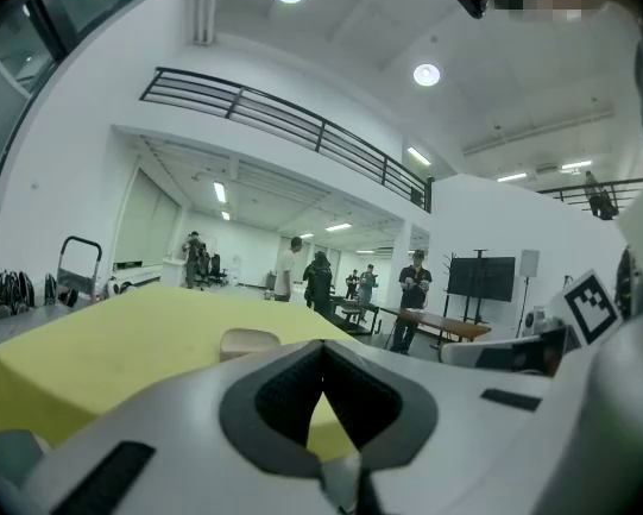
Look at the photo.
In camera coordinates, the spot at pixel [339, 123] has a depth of 2.93m.
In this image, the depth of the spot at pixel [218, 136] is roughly 1.93m.
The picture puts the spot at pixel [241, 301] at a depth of 1.01m.
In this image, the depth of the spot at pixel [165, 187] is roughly 3.51m.
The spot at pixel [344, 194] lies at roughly 2.94m from the camera.
